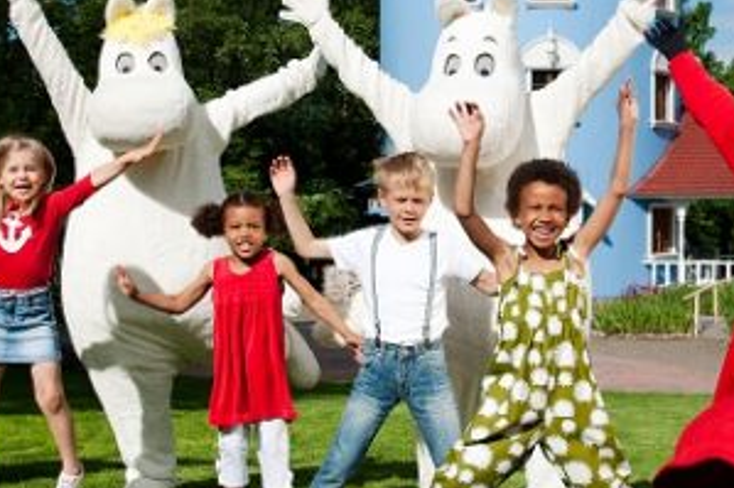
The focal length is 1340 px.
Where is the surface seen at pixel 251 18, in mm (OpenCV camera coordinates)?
(-2213, -4338, 25643)

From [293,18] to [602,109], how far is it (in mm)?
18513

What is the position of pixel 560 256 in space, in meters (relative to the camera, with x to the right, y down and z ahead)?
(0.70, 0.04, 4.84)

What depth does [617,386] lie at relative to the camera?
1410 centimetres

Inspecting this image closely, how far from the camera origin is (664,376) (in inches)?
597

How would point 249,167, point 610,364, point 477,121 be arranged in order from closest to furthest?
1. point 477,121
2. point 610,364
3. point 249,167

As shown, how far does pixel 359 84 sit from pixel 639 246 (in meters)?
19.9

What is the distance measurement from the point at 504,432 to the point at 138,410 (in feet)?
7.35

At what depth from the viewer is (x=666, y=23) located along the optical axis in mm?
4799

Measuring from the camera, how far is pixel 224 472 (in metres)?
5.64

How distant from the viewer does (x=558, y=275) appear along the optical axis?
473 centimetres

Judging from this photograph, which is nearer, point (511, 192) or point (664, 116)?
point (511, 192)

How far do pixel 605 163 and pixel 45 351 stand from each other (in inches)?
801

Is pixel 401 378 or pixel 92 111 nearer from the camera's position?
pixel 401 378

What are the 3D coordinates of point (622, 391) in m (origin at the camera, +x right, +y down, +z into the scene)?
(2.60, 1.50, 13.57)

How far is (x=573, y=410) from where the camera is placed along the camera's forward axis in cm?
461

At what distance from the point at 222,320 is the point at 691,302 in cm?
1720

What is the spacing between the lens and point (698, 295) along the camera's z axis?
2084cm

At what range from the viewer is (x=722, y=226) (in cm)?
3658

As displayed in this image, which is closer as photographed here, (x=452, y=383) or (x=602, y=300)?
(x=452, y=383)

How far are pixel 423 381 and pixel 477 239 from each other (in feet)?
2.06

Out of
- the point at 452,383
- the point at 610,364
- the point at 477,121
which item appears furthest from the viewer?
the point at 610,364

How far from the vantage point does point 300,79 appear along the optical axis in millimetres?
6751
